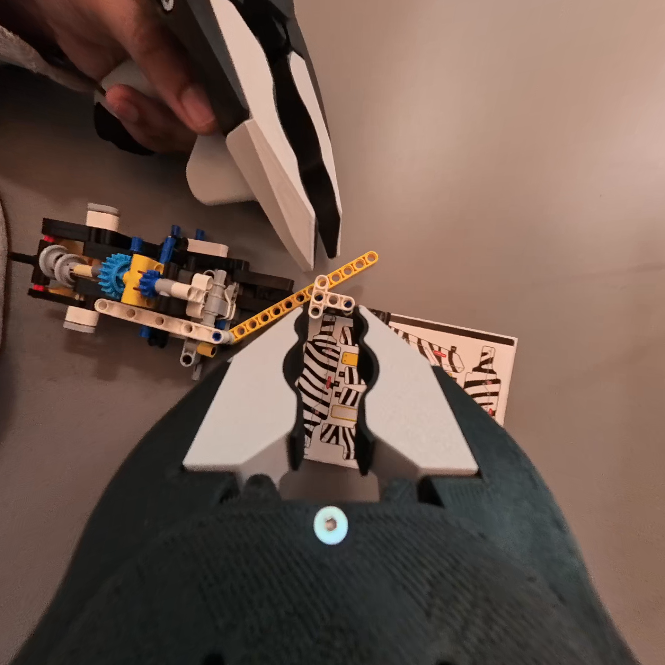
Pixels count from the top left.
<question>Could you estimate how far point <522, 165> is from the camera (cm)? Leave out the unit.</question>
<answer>19.3</answer>
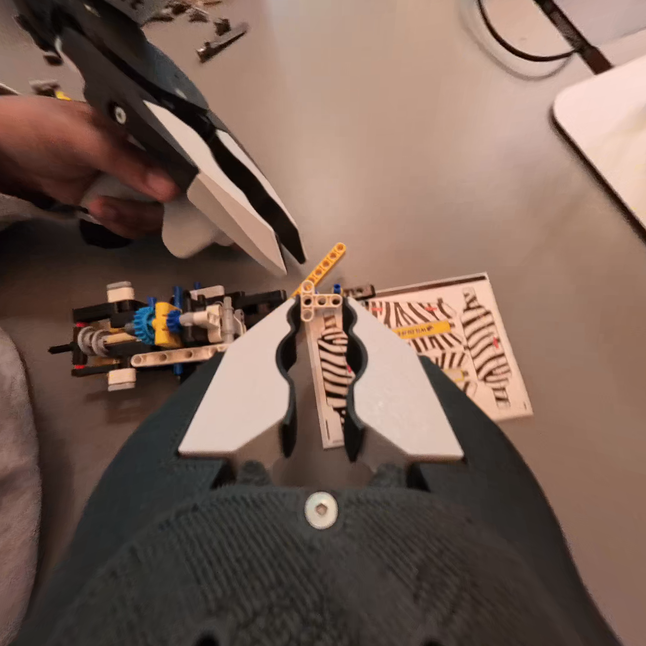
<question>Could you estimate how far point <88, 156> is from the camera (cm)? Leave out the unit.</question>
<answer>14.4</answer>
